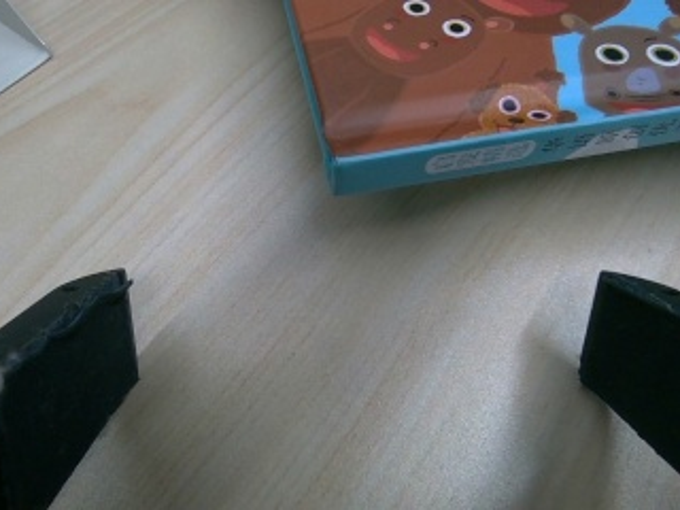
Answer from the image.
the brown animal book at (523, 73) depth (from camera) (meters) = 0.086
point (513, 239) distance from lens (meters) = 0.111
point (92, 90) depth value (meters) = 0.127
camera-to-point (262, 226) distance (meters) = 0.109
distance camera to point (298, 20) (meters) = 0.091
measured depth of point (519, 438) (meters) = 0.091
